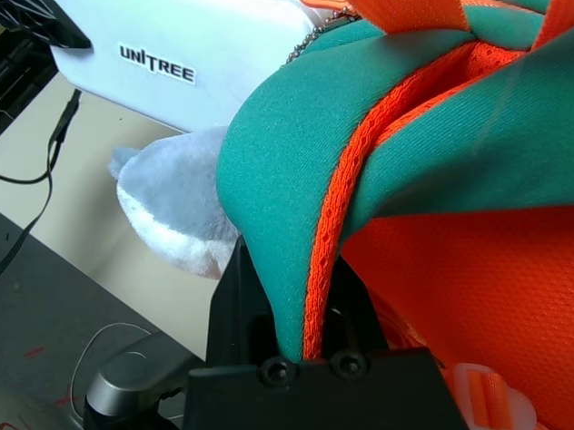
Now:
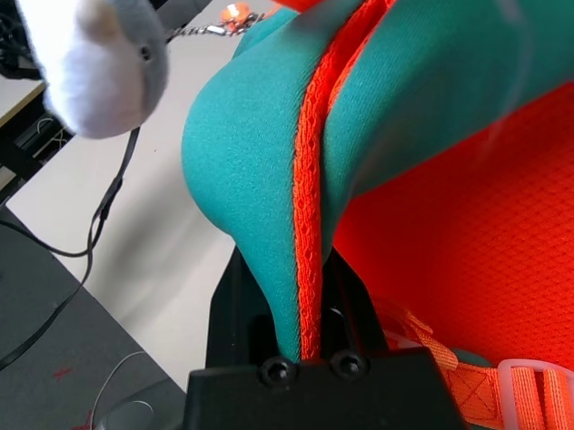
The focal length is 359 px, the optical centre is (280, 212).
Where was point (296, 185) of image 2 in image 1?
moved
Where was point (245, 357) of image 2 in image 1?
on the gripper
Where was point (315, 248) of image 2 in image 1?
on the gripper
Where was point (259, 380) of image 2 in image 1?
on the gripper
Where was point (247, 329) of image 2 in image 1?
on the gripper
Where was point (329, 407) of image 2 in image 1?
on the gripper
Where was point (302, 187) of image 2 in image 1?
moved
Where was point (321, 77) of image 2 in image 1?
moved
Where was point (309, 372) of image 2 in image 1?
on the gripper
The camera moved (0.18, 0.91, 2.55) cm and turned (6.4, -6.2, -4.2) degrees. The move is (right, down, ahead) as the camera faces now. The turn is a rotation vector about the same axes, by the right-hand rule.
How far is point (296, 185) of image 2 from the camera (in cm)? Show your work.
Same point in image 1: it moved, so can't triangulate
Depth ≈ 6.6 cm
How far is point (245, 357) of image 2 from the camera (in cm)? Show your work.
Same point in image 1: it moves with the camera, so can't triangulate
Depth ≈ 7.2 cm
